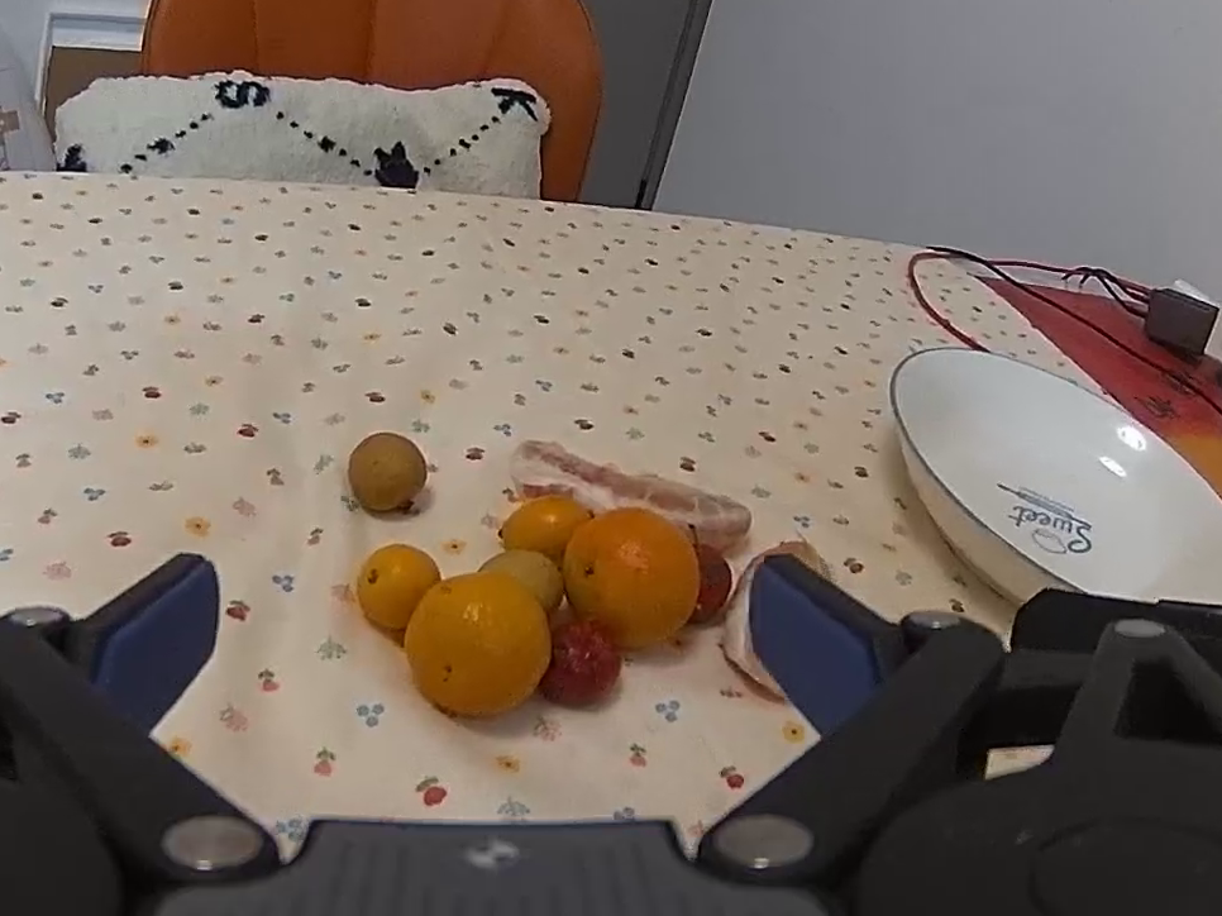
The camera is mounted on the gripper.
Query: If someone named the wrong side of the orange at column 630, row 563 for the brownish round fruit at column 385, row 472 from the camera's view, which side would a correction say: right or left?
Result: left
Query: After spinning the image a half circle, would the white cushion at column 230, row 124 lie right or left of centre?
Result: right
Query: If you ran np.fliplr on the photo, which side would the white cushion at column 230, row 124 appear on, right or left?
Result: right
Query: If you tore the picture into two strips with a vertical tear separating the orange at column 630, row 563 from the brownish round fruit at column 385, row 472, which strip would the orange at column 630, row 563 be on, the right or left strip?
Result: right
